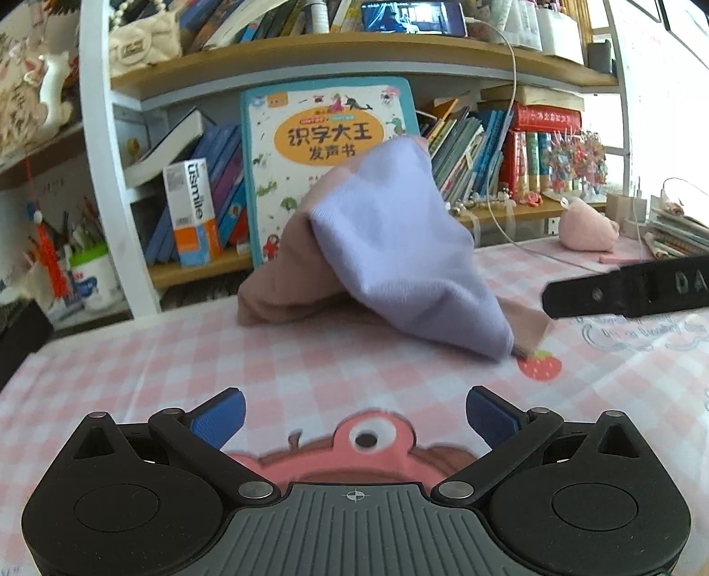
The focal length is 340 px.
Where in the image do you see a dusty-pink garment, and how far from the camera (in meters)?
[283, 285], 0.293 meters

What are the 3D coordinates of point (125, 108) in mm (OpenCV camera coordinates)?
(-334, -269, 365)

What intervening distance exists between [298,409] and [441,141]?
0.474 meters

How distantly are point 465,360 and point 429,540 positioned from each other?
224mm

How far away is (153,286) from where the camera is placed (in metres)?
0.417

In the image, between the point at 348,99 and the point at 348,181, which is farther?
the point at 348,99

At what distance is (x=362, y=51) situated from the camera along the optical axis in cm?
41.6

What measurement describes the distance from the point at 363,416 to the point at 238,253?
0.314m

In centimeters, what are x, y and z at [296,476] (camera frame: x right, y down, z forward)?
(-3.3, 10.7, 17.2)

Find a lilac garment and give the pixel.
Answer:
(402, 248)

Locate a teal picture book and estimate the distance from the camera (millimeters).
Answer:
(329, 143), 424 millimeters

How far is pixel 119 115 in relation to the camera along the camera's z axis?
37.9cm

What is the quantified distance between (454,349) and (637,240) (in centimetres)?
51.8

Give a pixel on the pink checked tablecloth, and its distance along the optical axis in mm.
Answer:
[173, 358], 303 mm

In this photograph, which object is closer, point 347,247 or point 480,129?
point 347,247

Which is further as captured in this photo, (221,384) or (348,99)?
(348,99)

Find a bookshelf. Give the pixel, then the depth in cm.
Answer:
[311, 61], 43.4 cm

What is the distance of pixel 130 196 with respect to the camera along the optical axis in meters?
0.371

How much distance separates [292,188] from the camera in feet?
1.379

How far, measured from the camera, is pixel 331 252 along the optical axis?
0.249 metres

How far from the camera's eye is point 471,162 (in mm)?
540

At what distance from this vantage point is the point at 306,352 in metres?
0.291
